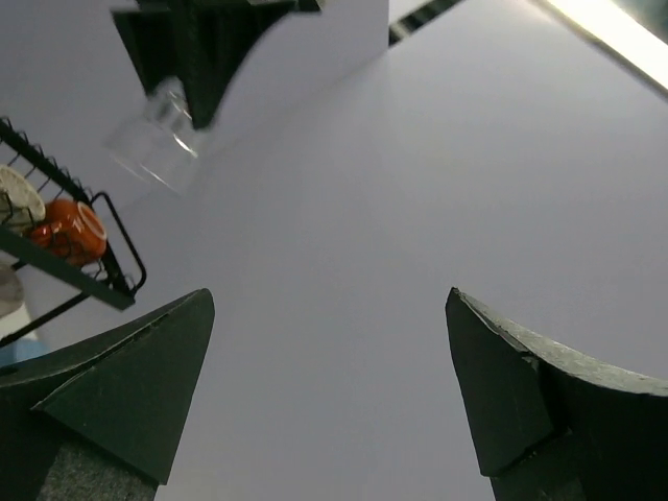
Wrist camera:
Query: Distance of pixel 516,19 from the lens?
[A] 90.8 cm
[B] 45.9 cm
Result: A
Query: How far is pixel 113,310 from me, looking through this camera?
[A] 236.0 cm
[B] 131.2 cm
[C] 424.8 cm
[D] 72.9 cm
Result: D
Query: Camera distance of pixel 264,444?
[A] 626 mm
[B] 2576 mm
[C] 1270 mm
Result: A
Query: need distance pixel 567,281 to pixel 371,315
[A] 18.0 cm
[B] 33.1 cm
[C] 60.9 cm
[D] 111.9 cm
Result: B
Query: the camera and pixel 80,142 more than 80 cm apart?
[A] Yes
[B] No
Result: B
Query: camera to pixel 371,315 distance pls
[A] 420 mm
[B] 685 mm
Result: B
